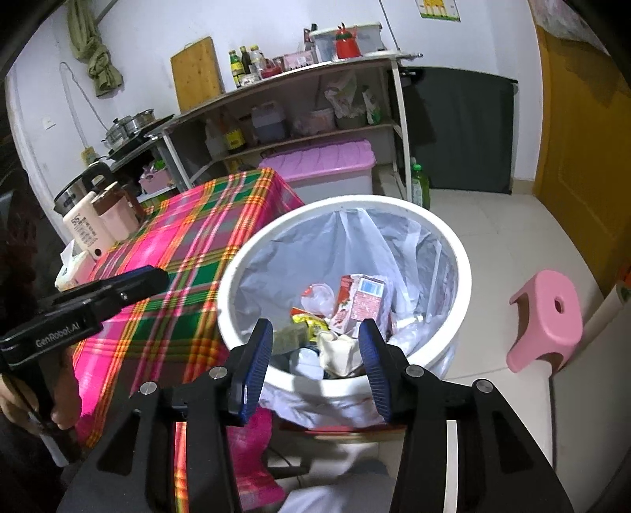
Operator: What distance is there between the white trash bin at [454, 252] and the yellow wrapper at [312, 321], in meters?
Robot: Around 0.186 meters.
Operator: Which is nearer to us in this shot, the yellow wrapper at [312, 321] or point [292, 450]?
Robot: The yellow wrapper at [312, 321].
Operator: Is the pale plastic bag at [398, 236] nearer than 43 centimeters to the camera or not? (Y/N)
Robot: Y.
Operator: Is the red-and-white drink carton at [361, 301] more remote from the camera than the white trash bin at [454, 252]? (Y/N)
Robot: Y.
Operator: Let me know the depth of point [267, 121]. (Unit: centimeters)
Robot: Around 103.2 centimeters.
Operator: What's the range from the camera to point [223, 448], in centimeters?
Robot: Around 4.6 centimeters.
